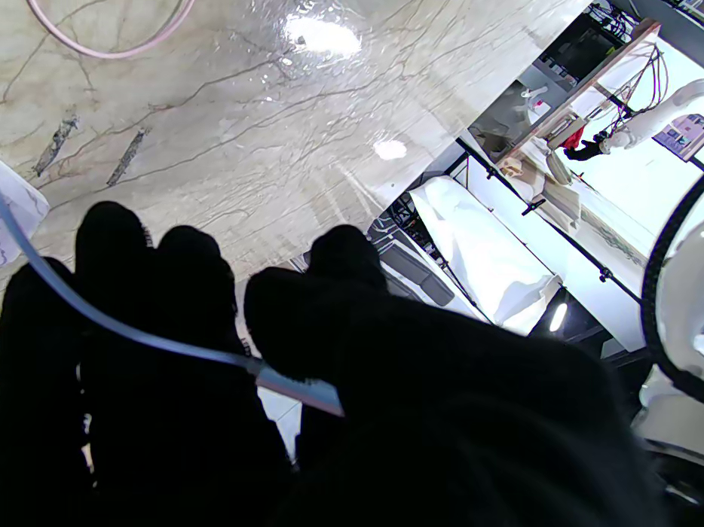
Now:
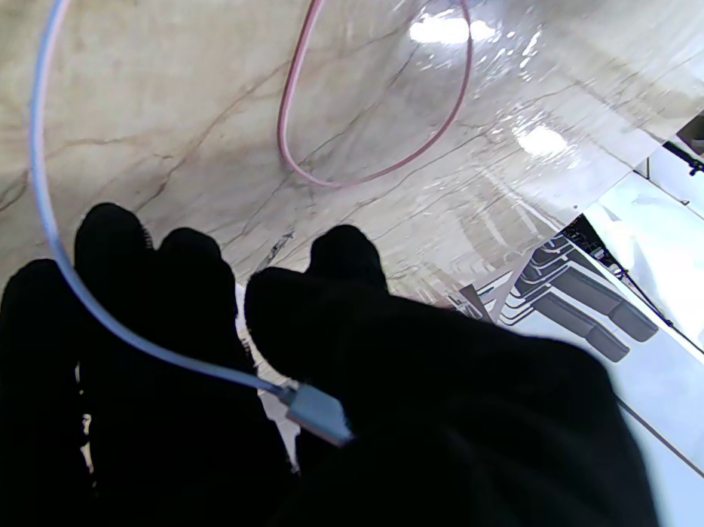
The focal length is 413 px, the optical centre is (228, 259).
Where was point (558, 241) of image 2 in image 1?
[386, 222]
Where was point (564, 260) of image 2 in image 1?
[390, 238]
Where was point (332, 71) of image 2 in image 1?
out of view
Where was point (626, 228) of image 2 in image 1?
[449, 227]
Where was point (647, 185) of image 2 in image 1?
[464, 192]
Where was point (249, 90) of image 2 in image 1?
out of view
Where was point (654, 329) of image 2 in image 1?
[452, 296]
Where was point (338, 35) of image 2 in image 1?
out of view
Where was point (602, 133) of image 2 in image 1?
[396, 105]
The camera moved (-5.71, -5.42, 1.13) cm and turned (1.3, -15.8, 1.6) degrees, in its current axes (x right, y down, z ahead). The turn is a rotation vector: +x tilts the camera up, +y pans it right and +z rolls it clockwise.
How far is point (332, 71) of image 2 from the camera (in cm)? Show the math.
Same point in image 1: out of view, so can't triangulate
Depth ≈ 14.9 cm
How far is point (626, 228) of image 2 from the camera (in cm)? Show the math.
Same point in image 1: (449, 227)
Lens distortion: small
Without the rotation = (449, 227) rotated by (-1.3, 15.8, -1.6) degrees = (624, 221)
Parallax in y = 221 − 228 = -7 px, too small to triangulate
Depth ≈ 334.9 cm
